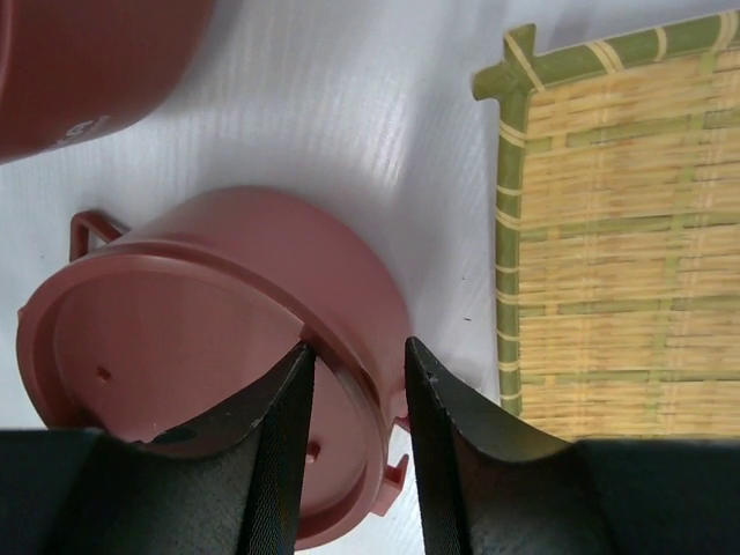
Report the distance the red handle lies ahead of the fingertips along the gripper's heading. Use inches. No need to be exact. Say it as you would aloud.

Three inches

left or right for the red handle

Left

